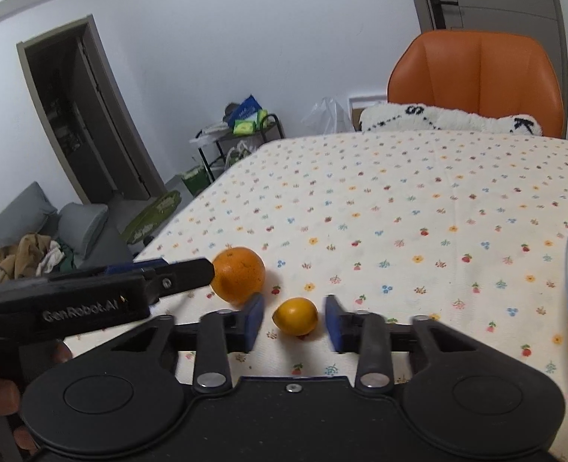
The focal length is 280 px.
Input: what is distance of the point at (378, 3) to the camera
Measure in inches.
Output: 40.8 inches
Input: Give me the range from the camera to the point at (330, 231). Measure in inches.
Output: 9.4 inches
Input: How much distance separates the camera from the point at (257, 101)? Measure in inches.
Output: 69.2 inches
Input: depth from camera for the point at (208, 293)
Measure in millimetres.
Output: 223 millimetres
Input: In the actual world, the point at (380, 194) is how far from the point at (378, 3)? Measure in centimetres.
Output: 144.7 centimetres
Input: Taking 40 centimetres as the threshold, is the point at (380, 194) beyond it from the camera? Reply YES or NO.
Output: NO
